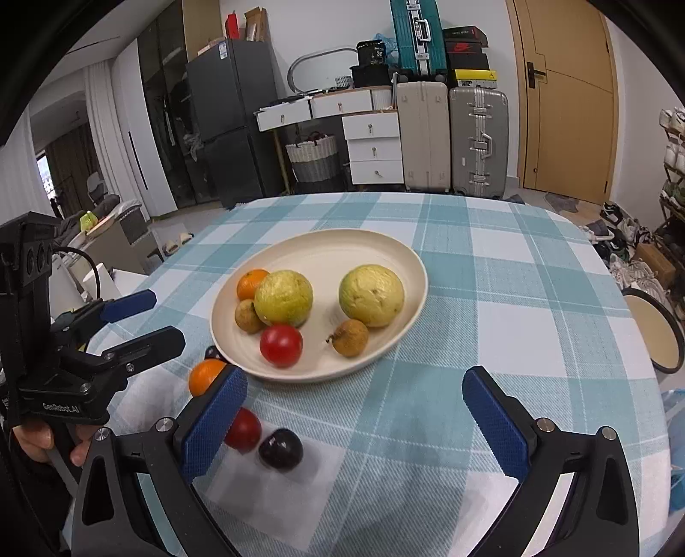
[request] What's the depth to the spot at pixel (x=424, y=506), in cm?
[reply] 11.2 centimeters
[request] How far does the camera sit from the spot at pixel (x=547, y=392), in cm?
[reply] 14.8 centimeters
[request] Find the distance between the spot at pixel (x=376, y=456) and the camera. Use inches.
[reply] 5.6 inches
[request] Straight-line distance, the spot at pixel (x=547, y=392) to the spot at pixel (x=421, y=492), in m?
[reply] 0.118 meters
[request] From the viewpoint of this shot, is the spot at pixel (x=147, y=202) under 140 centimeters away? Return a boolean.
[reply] false
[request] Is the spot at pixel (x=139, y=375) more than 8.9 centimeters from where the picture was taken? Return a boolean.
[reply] true
